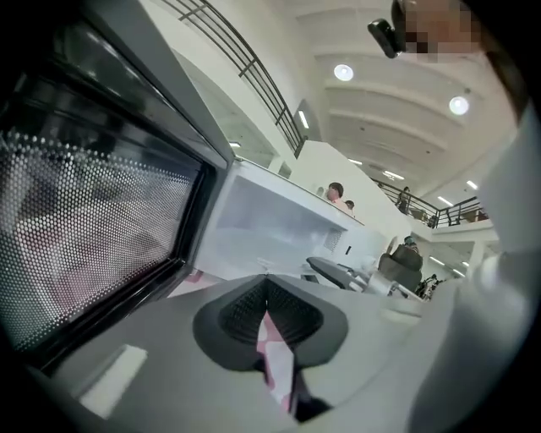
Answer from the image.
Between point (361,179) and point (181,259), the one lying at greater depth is point (361,179).
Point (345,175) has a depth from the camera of 2.61m.
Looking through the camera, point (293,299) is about 0.07m away.
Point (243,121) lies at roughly 2.12m from the camera.
